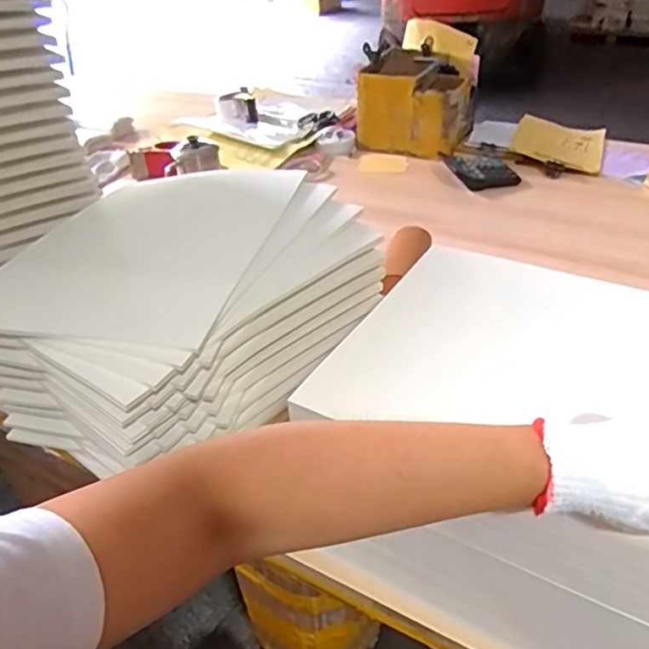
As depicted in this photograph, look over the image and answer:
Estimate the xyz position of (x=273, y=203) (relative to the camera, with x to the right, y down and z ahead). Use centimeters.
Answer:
(-6.1, -14.0, 70.6)

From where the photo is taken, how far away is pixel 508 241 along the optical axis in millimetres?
1047

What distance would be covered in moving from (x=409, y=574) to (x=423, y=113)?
103.1 cm

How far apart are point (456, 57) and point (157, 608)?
1.411 m

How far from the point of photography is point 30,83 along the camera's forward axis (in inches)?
31.20

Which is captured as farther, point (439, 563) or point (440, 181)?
point (440, 181)

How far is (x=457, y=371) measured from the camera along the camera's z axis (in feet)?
1.636

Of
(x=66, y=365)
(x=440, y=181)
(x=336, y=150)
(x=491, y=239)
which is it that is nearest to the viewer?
(x=66, y=365)

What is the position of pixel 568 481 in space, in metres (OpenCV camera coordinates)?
(0.127, 0.082, 0.296)

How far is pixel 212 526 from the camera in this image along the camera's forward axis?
0.306 metres

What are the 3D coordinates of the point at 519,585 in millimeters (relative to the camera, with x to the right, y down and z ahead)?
(160, 215, 454)

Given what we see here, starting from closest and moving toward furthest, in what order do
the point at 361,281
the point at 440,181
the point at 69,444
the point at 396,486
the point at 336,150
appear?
the point at 396,486 → the point at 69,444 → the point at 361,281 → the point at 440,181 → the point at 336,150

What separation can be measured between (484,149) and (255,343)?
3.026ft

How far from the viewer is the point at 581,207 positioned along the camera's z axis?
108.5cm

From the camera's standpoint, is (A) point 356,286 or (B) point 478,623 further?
(A) point 356,286

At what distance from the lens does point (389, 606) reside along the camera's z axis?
0.485 metres

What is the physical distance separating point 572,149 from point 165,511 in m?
1.258

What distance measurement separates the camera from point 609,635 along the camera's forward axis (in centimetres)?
40.7

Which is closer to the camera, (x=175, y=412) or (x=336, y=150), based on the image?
(x=175, y=412)

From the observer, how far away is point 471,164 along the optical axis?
1.225 meters

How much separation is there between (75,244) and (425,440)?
548mm

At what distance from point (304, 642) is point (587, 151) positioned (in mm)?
1137

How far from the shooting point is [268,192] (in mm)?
727
